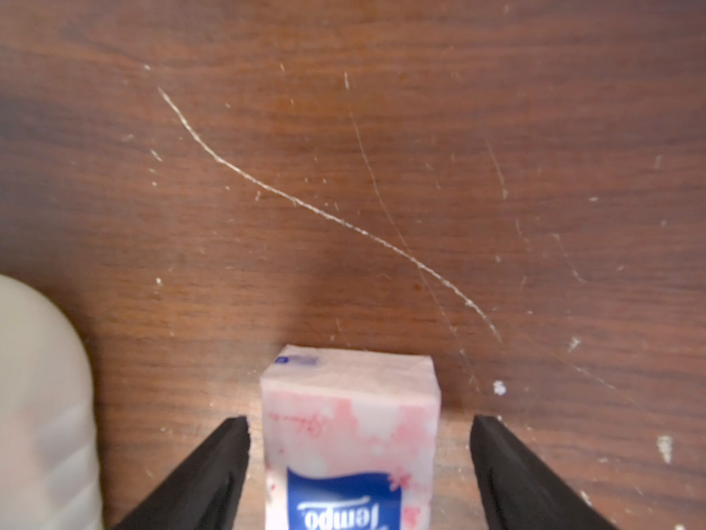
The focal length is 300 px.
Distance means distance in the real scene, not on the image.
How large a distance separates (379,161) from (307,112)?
29mm

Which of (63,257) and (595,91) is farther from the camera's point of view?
(63,257)

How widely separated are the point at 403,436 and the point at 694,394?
10.0cm

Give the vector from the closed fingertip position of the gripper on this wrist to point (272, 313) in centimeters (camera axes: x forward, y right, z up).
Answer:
(1.5, -3.2, 3.4)

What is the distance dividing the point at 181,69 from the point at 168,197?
0.042 meters

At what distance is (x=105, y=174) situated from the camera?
10.8 cm

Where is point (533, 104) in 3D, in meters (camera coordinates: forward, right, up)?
(0.095, 0.056, 0.047)

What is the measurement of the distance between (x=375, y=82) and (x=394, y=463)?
10.8 cm

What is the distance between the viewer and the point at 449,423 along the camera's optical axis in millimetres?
108

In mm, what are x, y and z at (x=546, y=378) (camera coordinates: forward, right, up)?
(103, 66, -36)

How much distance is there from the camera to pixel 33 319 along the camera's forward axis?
9.5 centimetres

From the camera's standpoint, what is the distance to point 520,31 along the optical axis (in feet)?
0.304

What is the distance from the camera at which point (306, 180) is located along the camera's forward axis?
0.103 m

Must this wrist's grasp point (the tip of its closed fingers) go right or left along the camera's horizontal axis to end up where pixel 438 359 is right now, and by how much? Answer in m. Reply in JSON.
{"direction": "right", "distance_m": 0.028}

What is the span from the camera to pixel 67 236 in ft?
0.368

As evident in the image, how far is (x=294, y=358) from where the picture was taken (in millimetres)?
99

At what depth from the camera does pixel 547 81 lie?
9.4 centimetres

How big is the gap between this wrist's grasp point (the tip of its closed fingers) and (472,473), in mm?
48

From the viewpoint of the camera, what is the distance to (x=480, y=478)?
90mm

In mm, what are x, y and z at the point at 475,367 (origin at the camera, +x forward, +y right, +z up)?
(105, 43, -33)

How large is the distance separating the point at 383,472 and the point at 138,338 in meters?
0.102

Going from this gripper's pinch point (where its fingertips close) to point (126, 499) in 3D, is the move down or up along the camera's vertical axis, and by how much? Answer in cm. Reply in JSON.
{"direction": "down", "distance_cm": 4.1}

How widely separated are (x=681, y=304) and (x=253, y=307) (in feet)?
0.467
